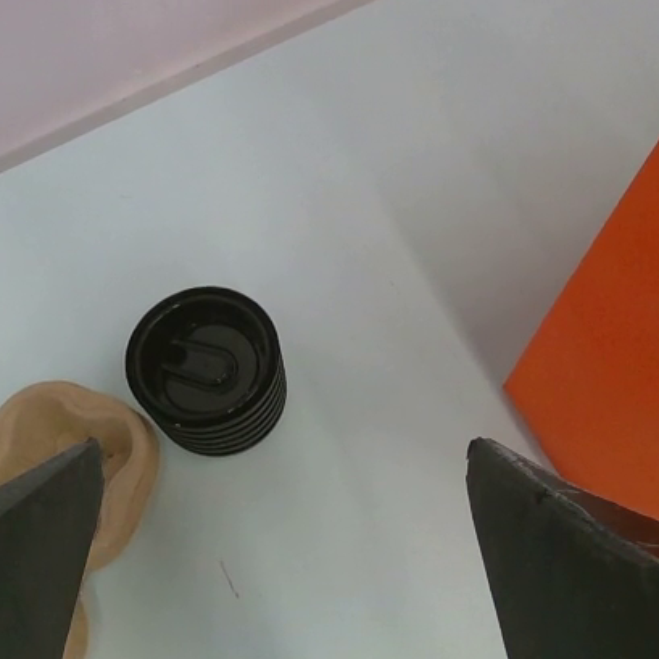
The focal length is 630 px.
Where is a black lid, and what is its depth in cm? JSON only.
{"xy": [207, 377], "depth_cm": 37.5}
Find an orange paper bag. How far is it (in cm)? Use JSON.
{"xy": [654, 385], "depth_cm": 25.1}
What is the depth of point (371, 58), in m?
0.517
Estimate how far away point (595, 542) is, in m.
0.088
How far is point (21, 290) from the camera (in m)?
0.480
